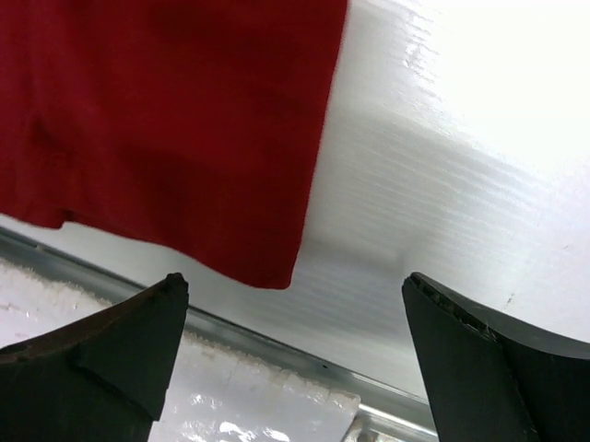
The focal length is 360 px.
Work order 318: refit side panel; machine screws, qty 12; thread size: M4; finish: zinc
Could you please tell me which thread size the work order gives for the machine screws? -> M4
Between point column 106, row 353 and the red t-shirt at column 166, row 120, what's the distance? Answer in m. Use a full sentence. -> The estimated distance from the red t-shirt at column 166, row 120 to point column 106, row 353 is 0.089 metres.
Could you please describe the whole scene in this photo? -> A piece of dark red fabric lies on a smooth white surface, near a grey strip along the surface's edge. Two black gripper fingers reach in from the bottom corners, and a rougher white surface shows at the lower left.
Which is closer to where the photo was taken from, point column 106, row 353 or point column 183, row 311? Use a full sentence. -> Between point column 106, row 353 and point column 183, row 311, the one more in the foreground is point column 106, row 353.
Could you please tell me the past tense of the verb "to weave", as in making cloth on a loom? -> Wove
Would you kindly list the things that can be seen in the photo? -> In view are a red cloth, a white surface, a grey edge strip, a rough white surface and two black gripper fingers.
Say the depth of point column 487, row 53. Answer in m. Tell me briefly. -> Point column 487, row 53 sits 0.114 metres from the camera.
